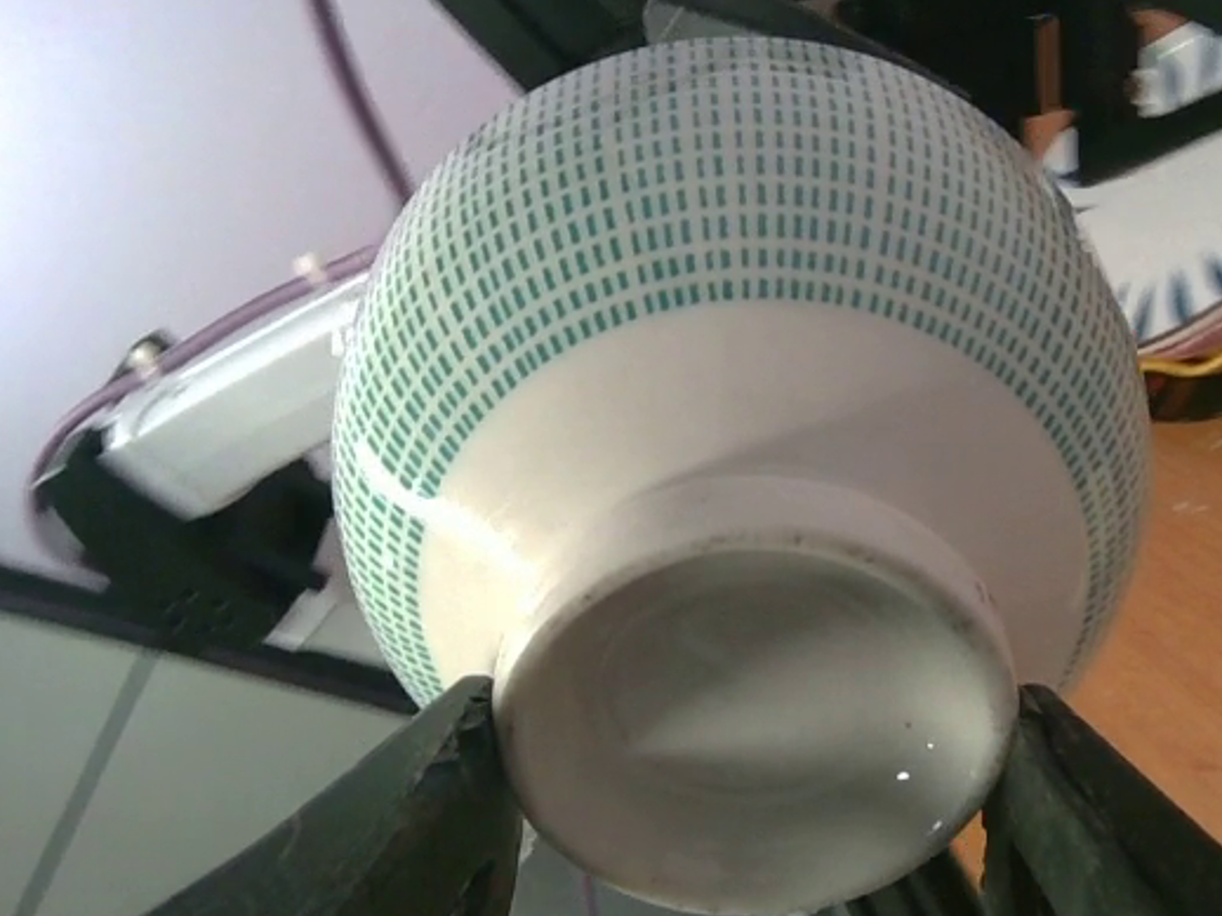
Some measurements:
> What's the camera's distance to the bowl at column 745, row 434 in m? Answer in JSON.
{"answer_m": 0.084}
> Quick one: is the bowl at column 745, row 434 under 0.06 metres wide? Answer in JSON.
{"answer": false}
